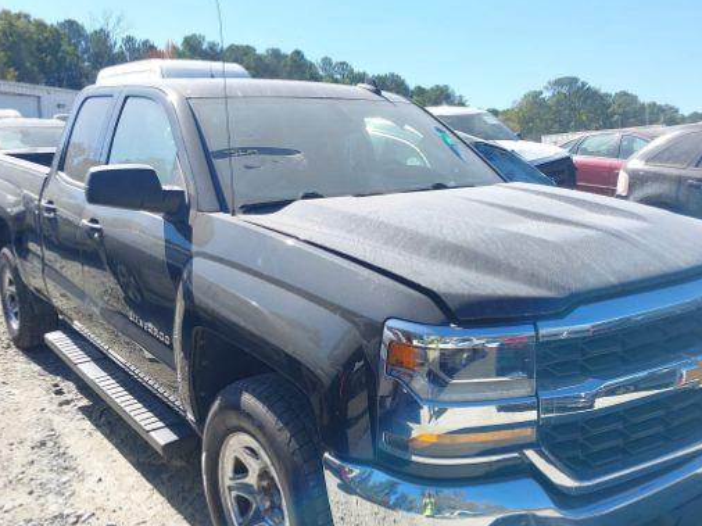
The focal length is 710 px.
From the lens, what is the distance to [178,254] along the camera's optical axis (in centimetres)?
292

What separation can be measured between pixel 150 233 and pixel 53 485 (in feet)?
4.96

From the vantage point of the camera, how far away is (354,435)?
81.5 inches

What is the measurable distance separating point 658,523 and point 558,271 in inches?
33.8

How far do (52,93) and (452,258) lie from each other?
40.5 m

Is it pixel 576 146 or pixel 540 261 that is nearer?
pixel 540 261

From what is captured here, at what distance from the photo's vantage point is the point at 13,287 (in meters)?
5.53

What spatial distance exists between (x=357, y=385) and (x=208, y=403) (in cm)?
108

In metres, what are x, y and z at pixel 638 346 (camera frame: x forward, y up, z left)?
(2.20, -0.26, -0.89)

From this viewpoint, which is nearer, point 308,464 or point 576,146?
point 308,464

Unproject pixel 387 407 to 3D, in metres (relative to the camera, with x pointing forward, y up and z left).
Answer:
(2.01, -0.41, -0.10)

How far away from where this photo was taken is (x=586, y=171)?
1136cm

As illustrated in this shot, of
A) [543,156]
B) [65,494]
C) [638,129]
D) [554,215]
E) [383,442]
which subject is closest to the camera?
[383,442]

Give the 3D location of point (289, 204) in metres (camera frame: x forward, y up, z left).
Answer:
(2.89, 0.24, 0.25)

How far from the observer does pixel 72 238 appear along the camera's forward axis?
3965 mm

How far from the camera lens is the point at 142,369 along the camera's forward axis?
3.56m

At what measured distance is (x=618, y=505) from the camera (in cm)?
206

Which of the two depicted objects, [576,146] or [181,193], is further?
[576,146]

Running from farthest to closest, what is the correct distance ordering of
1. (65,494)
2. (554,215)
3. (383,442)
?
1. (65,494)
2. (554,215)
3. (383,442)

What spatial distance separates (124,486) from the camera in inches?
142

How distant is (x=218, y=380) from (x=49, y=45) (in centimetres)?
7661

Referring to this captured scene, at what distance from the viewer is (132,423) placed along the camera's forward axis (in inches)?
131

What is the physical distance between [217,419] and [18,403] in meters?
2.57
